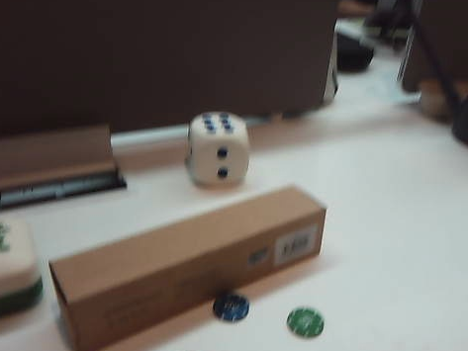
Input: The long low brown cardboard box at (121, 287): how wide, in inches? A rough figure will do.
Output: around 3 in
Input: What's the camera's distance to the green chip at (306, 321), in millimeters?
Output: around 467 mm
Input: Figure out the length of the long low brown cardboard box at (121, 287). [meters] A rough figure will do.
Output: around 0.29 m
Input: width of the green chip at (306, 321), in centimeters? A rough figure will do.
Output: around 4 cm
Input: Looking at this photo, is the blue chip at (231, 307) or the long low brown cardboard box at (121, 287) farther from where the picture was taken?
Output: the blue chip
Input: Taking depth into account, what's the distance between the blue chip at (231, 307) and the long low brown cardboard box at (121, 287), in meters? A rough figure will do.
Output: around 0.12 m
